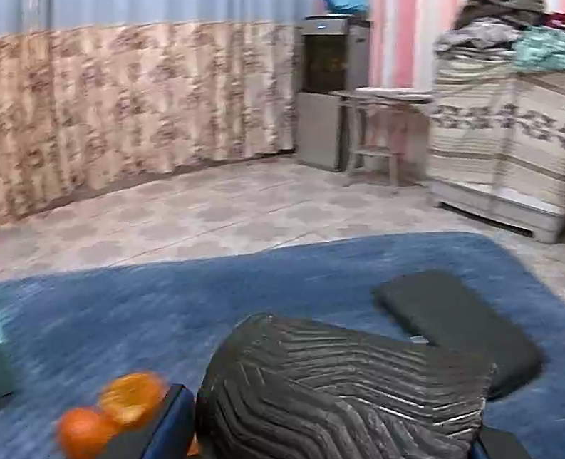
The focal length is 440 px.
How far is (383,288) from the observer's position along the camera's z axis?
38.4 cm

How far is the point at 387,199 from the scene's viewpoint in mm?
2363

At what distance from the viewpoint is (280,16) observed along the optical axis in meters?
2.783

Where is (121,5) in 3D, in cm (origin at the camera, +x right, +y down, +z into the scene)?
(-89.6, -125.6, 209.9)

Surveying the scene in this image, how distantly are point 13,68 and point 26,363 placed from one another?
208.2 centimetres

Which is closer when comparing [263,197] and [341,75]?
[263,197]

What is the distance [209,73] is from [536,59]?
186.4 centimetres

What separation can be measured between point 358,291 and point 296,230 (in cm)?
150.8

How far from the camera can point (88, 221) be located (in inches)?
79.61

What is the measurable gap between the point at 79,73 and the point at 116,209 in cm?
77.9

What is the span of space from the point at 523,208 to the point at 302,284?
73.08 inches

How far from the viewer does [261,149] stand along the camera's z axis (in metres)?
3.051

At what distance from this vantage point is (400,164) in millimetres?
2647

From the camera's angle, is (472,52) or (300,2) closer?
(472,52)

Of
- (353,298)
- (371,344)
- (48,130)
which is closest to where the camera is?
(371,344)

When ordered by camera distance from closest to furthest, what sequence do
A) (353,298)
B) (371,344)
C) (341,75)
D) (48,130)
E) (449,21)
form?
(371,344)
(353,298)
(48,130)
(449,21)
(341,75)

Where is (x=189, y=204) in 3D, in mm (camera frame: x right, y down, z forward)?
(-476, -131, 2220)

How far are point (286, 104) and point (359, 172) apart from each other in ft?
2.420

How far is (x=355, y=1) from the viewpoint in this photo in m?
2.588

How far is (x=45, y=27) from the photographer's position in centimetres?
185.4

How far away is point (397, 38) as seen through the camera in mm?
2635

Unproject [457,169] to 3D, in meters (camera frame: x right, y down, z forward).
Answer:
(0.866, -0.314, 2.077)

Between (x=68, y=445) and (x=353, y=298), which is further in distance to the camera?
(x=353, y=298)
